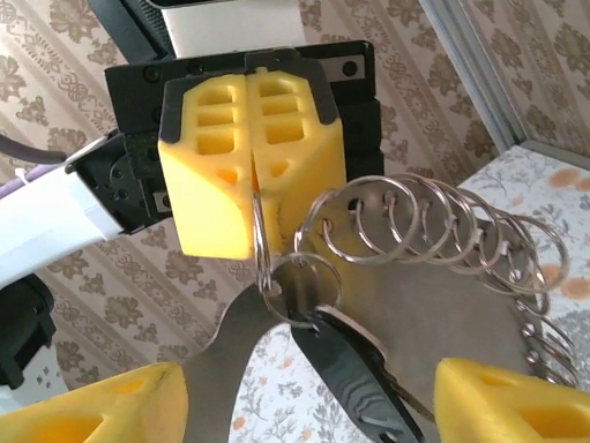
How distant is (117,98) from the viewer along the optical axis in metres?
0.163

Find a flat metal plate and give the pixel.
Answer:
(456, 327)

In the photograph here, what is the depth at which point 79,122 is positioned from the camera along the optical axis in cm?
69.9

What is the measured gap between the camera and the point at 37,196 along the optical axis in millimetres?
288

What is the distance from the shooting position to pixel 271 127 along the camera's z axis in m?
0.124

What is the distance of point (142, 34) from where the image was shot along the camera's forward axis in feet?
0.757

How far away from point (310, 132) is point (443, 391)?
0.070m

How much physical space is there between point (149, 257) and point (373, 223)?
2.382 feet

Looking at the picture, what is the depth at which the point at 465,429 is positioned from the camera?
78 millimetres

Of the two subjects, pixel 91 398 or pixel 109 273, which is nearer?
pixel 91 398

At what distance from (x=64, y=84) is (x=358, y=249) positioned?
0.695 meters

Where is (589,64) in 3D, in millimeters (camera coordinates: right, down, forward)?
(349, -187, 517)

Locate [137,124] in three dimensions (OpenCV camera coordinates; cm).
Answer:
(-5.8, -3.6, 16.7)

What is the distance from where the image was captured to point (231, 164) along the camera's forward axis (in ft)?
0.372

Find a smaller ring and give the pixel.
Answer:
(308, 283)

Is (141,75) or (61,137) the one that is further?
(61,137)

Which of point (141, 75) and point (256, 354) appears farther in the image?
point (256, 354)

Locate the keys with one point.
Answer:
[368,392]

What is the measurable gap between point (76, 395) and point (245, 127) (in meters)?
0.076

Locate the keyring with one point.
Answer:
(261, 234)

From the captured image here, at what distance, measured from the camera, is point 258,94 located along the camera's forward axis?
0.444ft
